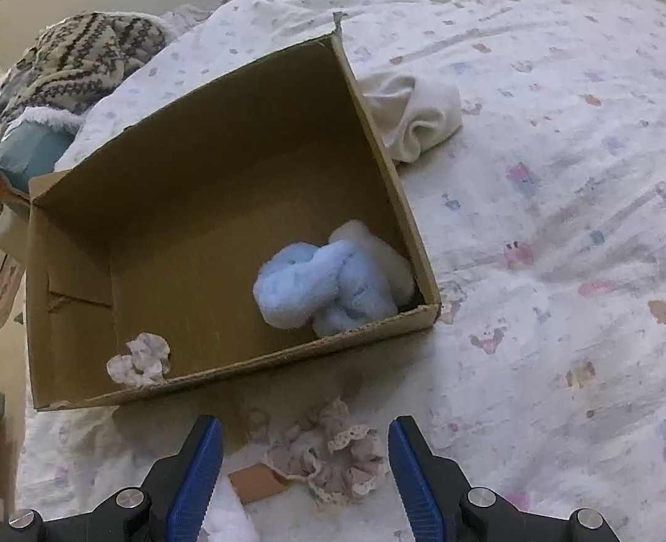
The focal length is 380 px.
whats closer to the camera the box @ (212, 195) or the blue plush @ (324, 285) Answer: blue plush
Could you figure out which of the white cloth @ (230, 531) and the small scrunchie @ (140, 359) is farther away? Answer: small scrunchie
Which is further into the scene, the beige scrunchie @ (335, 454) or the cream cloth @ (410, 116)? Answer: cream cloth
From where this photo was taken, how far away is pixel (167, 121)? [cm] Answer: 24.3
